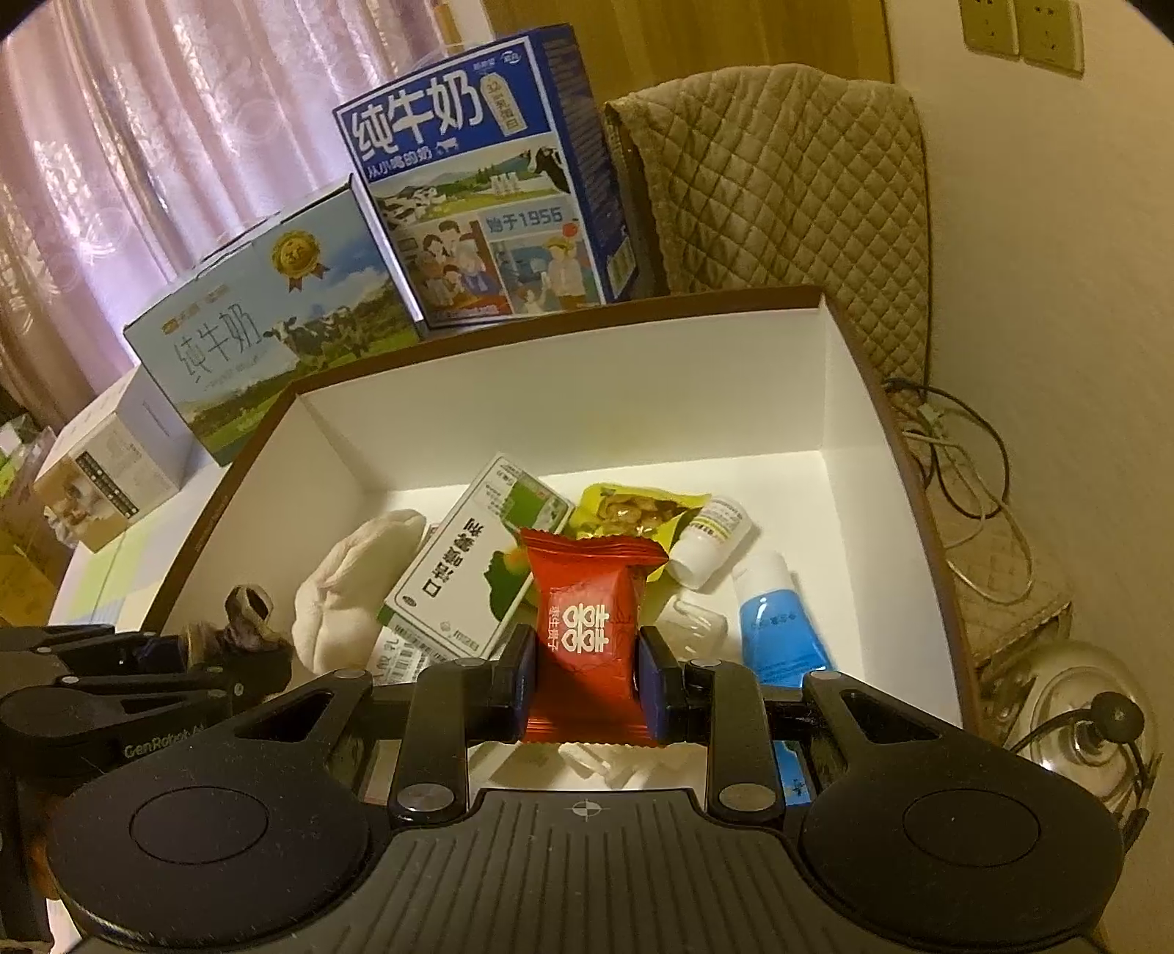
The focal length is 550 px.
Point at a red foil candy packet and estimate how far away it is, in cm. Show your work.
Location: (588, 581)
Opposite edges: (589, 742), (594, 538)
Apparent size = sqrt((594 - 589)^2 + (742 - 538)^2) = 204 px
Physical size ≈ 5.3 cm
Depth = focal length * physical size / apparent size = 550 * 5.3 / 204 = 14.3 cm
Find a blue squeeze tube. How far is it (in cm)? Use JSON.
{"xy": [780, 643], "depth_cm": 23.2}
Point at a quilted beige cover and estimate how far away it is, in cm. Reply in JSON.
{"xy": [776, 173], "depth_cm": 51.3}
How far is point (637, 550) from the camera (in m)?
0.143
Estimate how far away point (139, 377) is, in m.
0.495
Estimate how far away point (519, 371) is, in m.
0.310
